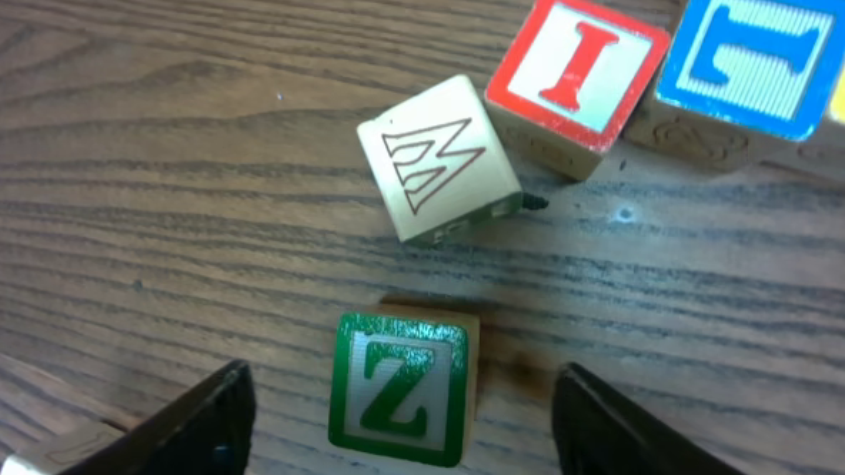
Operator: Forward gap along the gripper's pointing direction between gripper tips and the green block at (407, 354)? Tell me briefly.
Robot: Still 0.7 cm.
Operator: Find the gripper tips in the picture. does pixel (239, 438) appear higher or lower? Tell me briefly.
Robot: In the picture, pixel (239, 438) appears lower than the gripper tips.
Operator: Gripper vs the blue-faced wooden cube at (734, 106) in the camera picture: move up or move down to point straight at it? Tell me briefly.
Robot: Go up.
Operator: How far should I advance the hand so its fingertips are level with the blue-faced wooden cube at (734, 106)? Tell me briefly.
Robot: Around 2.1 cm forward.
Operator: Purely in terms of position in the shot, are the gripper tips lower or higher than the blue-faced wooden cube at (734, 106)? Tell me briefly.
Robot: In the shot, the gripper tips appear lower than the blue-faced wooden cube at (734, 106).
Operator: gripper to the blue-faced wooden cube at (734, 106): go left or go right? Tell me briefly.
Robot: Going by the photo, right.
